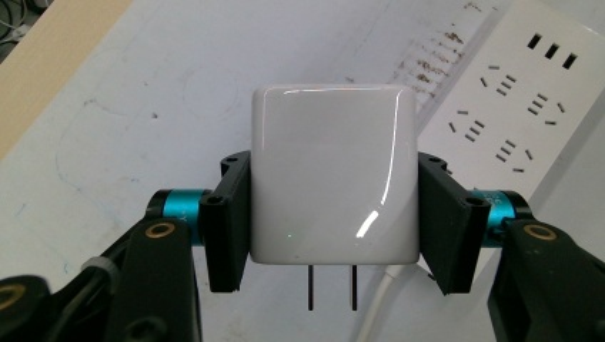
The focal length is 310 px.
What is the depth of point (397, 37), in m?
0.267
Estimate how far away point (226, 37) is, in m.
0.280
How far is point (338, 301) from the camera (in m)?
0.241
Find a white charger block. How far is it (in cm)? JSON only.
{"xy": [334, 161], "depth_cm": 8.7}
